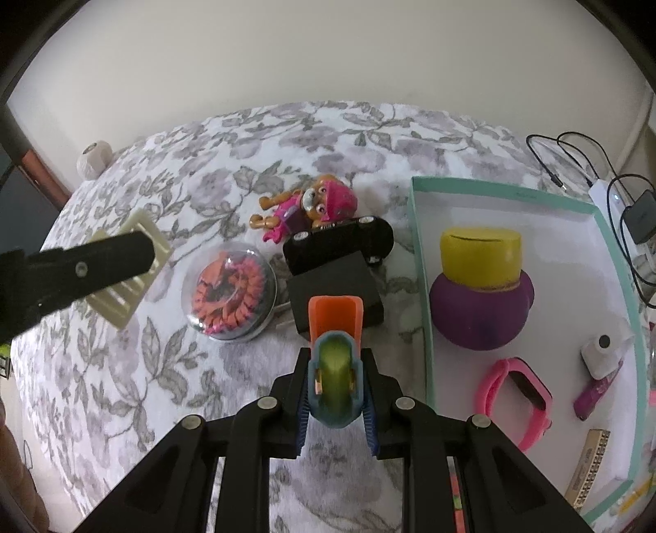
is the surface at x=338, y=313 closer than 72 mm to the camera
No.
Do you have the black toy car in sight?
Yes.
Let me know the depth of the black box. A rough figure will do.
About 144 mm.
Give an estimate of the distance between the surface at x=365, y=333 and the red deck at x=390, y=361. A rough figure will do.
I don't see a red deck.
